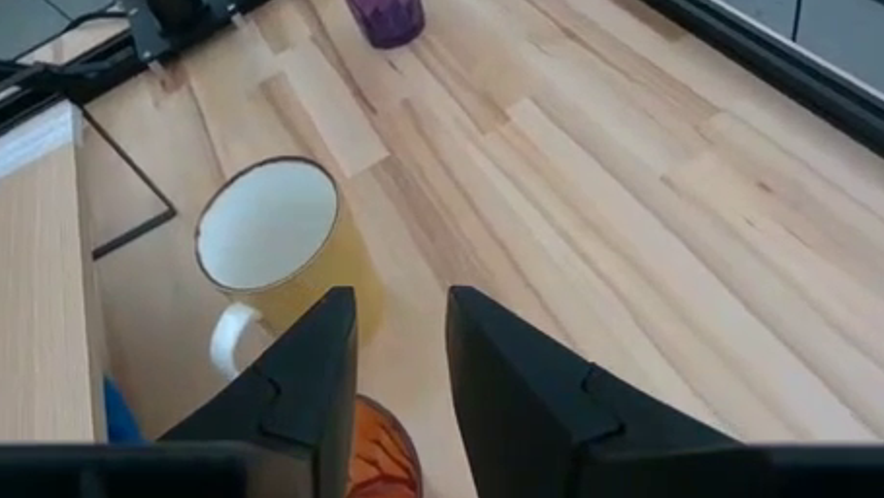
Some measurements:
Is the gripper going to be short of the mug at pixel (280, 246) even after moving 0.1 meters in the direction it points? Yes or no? Yes.
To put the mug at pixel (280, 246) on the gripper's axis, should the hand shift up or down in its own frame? Down.
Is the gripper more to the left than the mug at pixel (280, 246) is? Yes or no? No.
